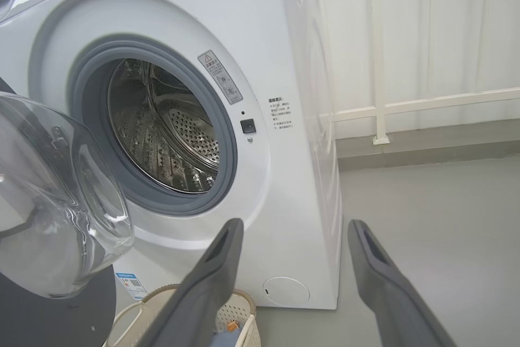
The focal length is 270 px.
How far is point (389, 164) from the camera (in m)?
1.13
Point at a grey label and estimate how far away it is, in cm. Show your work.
Position in the image: (214, 67)
Edges: (204, 53), (238, 101)
Size in pixels = sqrt((238 - 204)^2 + (101 - 53)^2) = 59 px
True size: about 8.0 cm
Distance from the camera = focal length * true size / size in pixels = 270 * 8.0 / 59 = 36.6 cm
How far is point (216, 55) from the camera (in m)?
0.37
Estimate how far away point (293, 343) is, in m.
0.55
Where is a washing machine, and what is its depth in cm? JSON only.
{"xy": [186, 69], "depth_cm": 38.4}
